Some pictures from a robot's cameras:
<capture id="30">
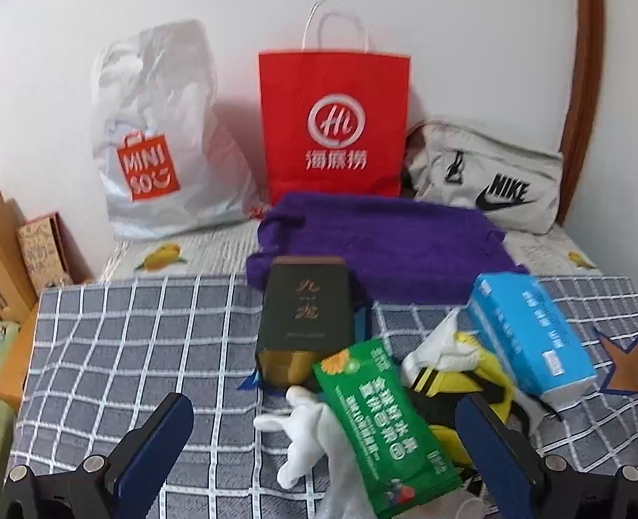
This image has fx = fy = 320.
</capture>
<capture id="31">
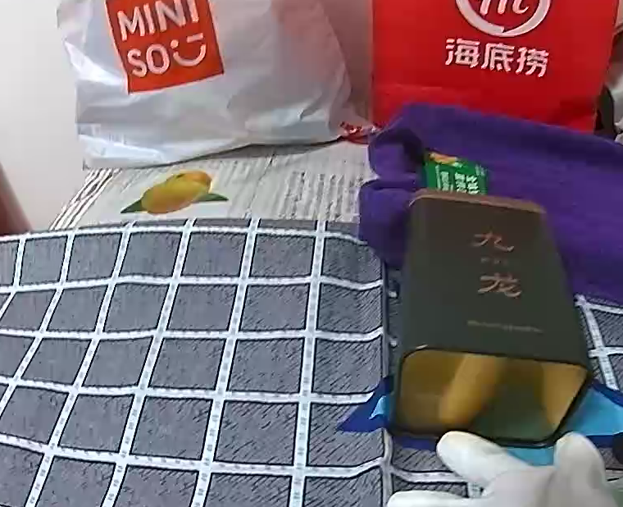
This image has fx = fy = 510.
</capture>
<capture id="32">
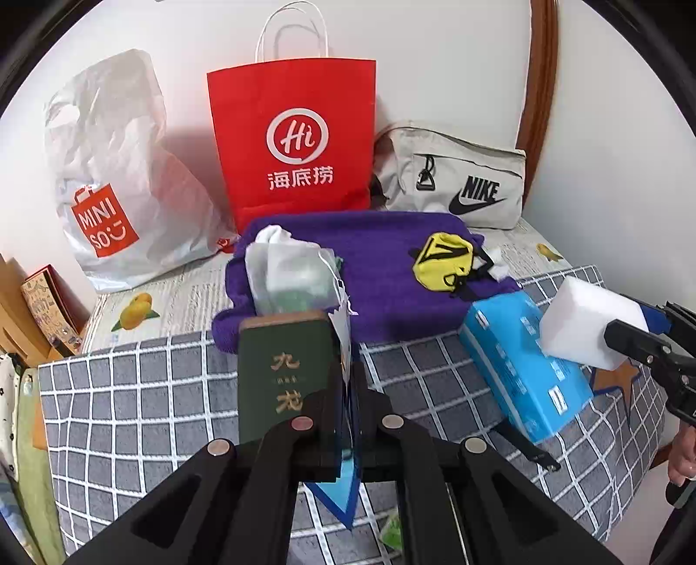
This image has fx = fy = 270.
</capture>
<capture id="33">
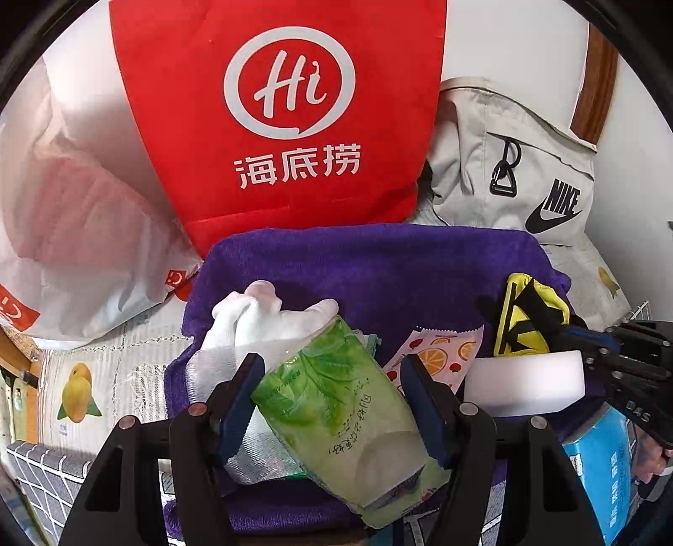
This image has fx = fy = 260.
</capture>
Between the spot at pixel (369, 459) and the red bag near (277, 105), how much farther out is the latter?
4.8 centimetres
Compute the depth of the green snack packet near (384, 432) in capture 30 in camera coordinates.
17.5 centimetres
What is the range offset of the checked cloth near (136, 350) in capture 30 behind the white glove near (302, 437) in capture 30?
11.1 centimetres
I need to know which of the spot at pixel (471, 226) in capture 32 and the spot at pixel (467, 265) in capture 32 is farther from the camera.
the spot at pixel (471, 226) in capture 32
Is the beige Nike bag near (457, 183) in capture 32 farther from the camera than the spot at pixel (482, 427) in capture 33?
yes
